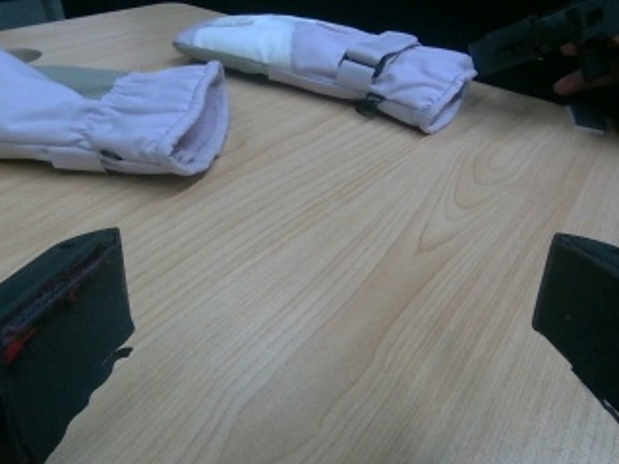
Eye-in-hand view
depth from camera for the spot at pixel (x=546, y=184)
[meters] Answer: Somewhere near 0.250 m.
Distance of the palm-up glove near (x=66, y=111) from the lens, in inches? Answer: I'd estimate 8.4 in.
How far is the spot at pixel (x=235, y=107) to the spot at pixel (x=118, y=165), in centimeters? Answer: Just about 11.7 cm.
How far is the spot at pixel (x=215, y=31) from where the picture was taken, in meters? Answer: I'd estimate 0.341 m.
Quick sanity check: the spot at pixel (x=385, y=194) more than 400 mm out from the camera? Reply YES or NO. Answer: NO
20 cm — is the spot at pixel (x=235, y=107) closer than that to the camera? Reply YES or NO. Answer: NO
